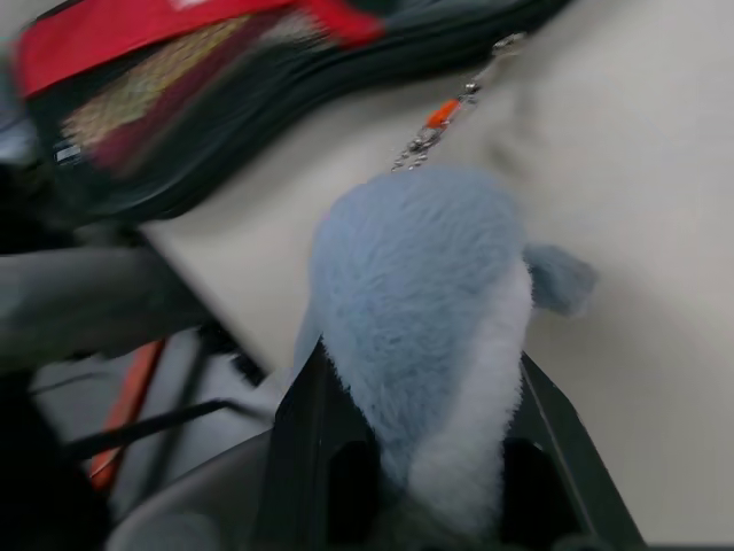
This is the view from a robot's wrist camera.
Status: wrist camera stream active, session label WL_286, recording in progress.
What's the camera depth reading for the plush charm seen at (423, 299)? -> 2.5in
how far between the plush charm seen at (423, 299) and pixel (481, 238) -> 0.5in
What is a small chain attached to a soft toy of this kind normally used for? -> It is normally used to hang the toy from an item such as a bag or a set of keys.
Along the viewing direction, how far away is pixel (481, 238)? -> 2.6in
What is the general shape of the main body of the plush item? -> Its main body is rounded and elongated.
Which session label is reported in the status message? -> WL_286
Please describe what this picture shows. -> A dark gripper is at a fluffy blue and white plush item attached to a metal chain, above a pale surface with a dark, red-trimmed fabric case nearby.
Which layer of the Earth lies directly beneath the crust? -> The mantle
